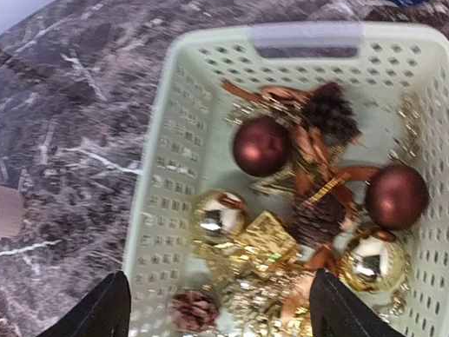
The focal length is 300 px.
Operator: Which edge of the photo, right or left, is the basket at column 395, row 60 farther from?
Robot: left
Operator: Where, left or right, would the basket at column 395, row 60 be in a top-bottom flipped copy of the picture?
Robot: right
